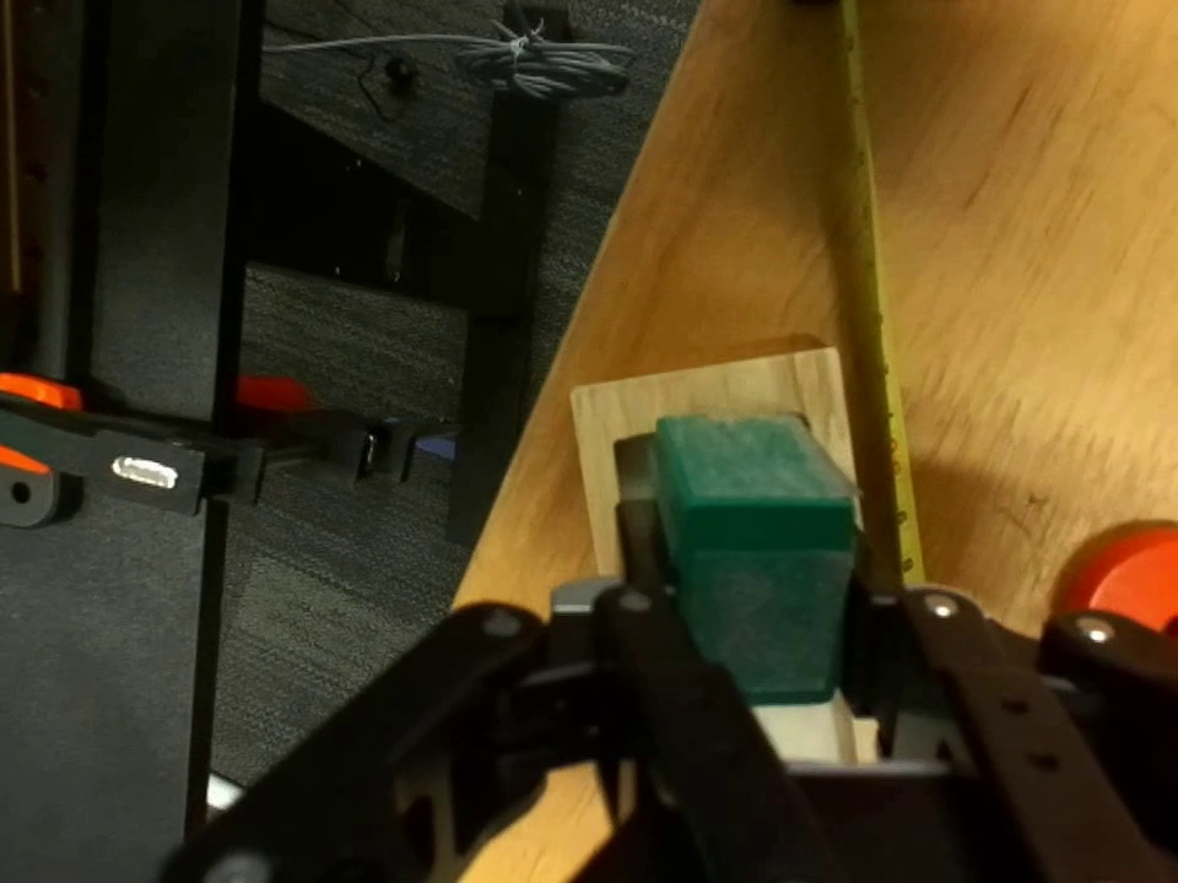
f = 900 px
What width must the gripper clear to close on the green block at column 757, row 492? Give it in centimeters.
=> around 2.8 cm
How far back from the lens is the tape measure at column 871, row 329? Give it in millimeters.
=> around 187 mm
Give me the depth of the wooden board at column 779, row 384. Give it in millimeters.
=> around 178 mm
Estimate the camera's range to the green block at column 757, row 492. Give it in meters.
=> around 0.142 m
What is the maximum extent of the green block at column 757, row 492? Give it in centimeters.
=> around 5.1 cm
